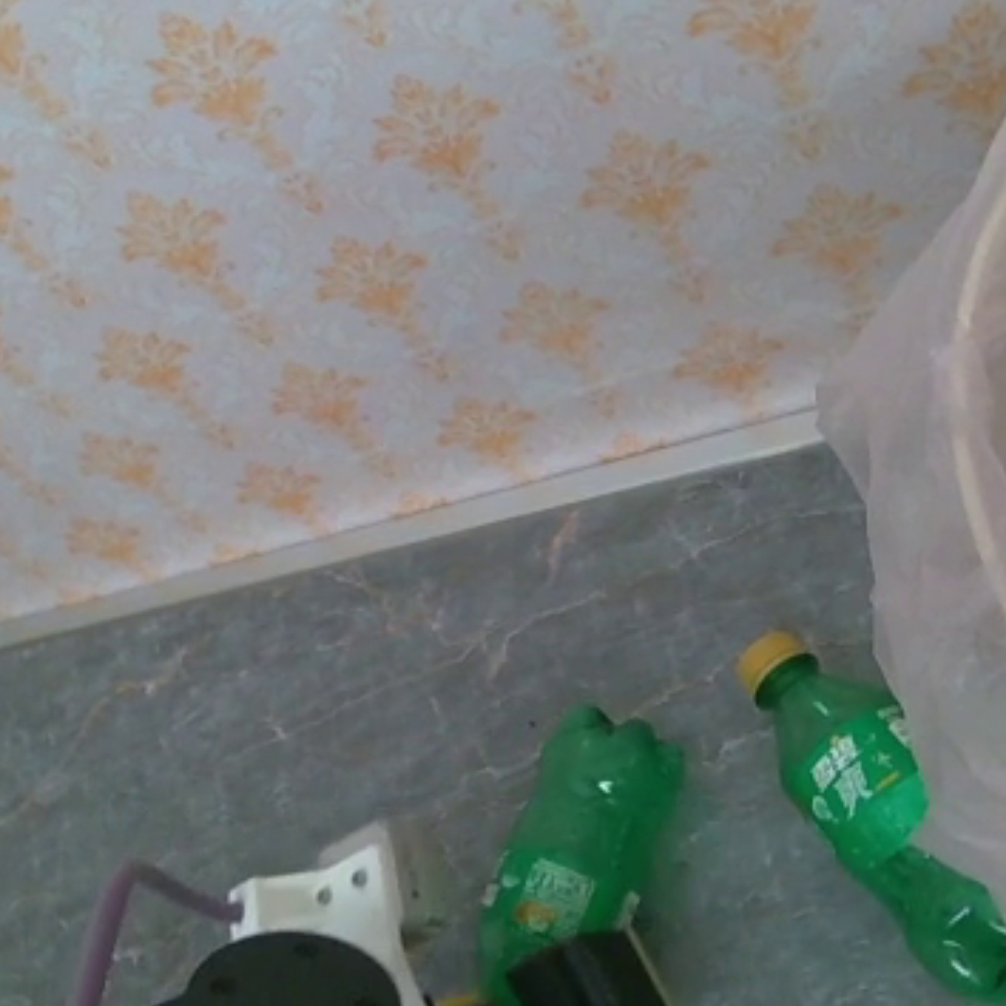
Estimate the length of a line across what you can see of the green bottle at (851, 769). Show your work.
Actual size ≈ 15.1 cm
Edges: (786, 635), (961, 993)
Apparent size = √((961 - 786)² + (993 - 635)²) = 398 px
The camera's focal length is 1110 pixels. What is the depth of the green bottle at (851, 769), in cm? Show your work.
Distance = focal length · actual size / apparent size = 1110 · 15.1 / 398 = 42.1 cm
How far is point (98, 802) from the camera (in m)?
0.66
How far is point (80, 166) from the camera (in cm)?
49.1
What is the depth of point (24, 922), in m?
0.64
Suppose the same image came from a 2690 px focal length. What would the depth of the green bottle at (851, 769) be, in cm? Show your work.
Distance = focal length · actual size / apparent size = 2690 · 15.1 / 398 = 102.1 cm
